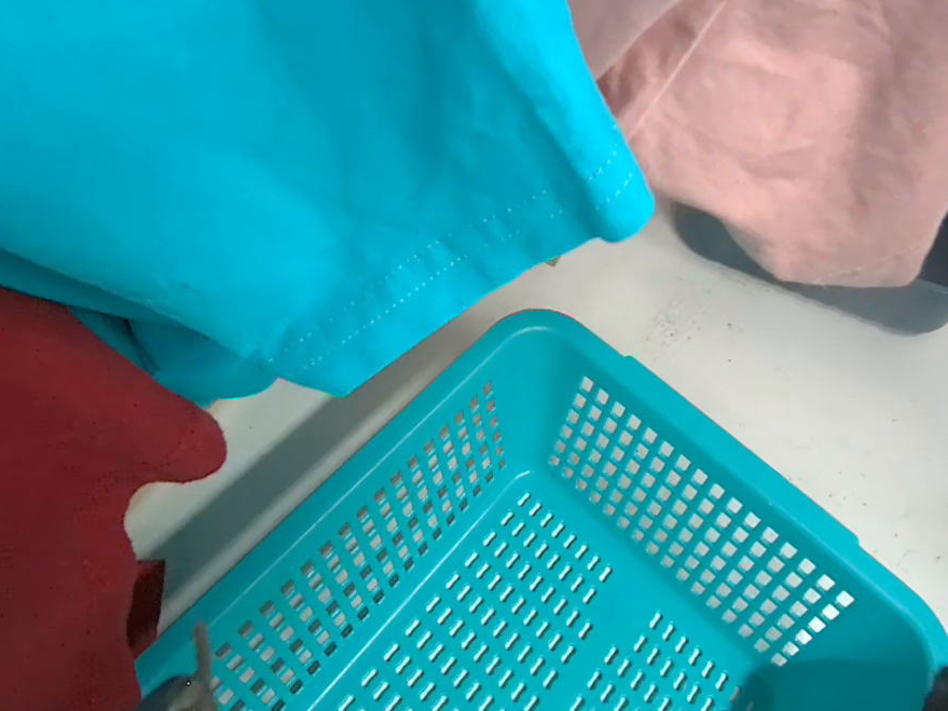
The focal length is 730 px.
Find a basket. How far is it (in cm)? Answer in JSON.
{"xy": [578, 672], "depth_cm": 39.0}
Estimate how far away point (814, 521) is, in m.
0.345
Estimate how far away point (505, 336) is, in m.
0.381
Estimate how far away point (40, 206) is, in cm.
13.3
